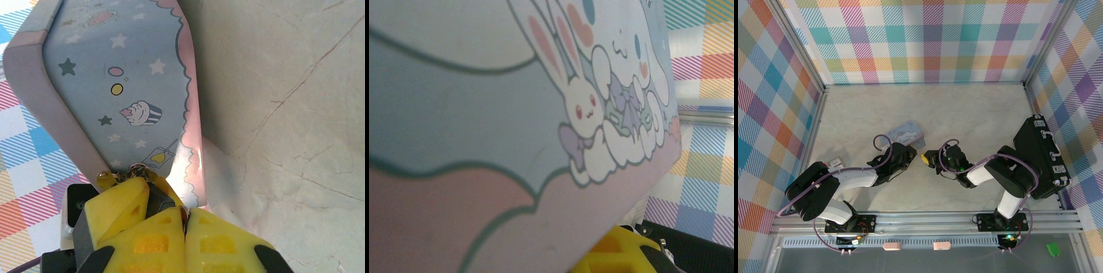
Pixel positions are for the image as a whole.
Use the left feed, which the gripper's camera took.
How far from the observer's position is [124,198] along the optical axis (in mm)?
120

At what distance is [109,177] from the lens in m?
0.137

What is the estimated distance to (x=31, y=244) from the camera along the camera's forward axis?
60.6 centimetres

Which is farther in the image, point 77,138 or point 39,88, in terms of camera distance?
point 77,138

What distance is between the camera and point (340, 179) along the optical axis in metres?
0.092

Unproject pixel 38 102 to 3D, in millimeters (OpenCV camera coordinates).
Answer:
(-60, -15, 95)

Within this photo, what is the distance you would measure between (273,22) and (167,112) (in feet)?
0.202

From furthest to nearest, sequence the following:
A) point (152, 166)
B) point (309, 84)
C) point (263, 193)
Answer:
point (263, 193), point (152, 166), point (309, 84)

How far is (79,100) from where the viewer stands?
100 mm

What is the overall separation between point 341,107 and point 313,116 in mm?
13

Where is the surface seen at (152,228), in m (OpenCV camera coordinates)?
(-0.009, 0.030, 0.074)

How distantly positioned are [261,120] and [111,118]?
8.2 cm

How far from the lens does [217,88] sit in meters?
0.166

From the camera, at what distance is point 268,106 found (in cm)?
11.7

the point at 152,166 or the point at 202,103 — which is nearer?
the point at 152,166

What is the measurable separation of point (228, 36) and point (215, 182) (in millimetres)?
178

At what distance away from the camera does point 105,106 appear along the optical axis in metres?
0.105
